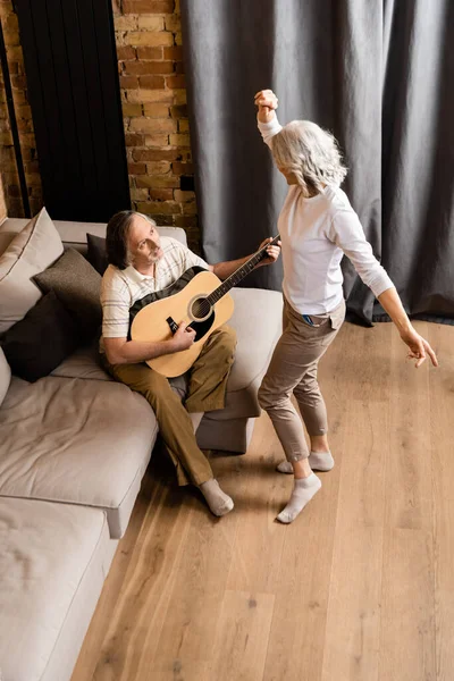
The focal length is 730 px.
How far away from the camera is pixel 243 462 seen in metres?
2.82

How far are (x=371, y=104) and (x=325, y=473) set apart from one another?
1.62 metres

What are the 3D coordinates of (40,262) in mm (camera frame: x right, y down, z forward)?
(-720, -300, 2814)

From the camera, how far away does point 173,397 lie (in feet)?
8.23

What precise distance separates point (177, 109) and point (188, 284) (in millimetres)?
1210

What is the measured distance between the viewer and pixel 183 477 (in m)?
2.55

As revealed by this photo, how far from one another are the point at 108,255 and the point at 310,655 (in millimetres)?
1403

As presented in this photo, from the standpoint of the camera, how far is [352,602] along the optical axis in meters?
2.25

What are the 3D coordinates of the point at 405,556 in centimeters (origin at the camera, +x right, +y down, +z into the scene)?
(59, 71, 239)

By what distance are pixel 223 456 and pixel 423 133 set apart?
68.0 inches

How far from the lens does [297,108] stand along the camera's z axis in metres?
3.31

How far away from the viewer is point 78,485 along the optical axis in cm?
215

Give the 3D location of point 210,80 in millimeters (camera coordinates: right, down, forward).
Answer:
(-72, -1146, 3211)

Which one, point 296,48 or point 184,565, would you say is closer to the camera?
point 184,565

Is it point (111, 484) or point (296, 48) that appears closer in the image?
point (111, 484)

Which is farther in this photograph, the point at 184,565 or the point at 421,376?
the point at 421,376

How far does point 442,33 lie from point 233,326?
5.16 ft

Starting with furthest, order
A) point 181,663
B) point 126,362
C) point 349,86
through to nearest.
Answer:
1. point 349,86
2. point 126,362
3. point 181,663

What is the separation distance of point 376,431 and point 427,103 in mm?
1485

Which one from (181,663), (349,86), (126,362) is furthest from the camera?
(349,86)

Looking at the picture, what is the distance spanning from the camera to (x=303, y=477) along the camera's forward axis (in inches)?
100

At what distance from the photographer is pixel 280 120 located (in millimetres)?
3293

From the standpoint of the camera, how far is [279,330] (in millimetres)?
2990
